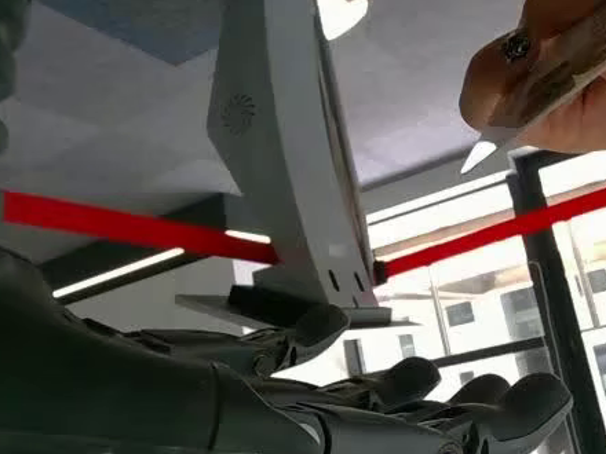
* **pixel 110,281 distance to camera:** 3586 mm
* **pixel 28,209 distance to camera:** 889 mm
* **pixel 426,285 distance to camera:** 3739 mm
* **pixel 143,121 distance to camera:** 2426 mm
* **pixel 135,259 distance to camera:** 3483 mm
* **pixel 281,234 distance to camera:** 1249 mm
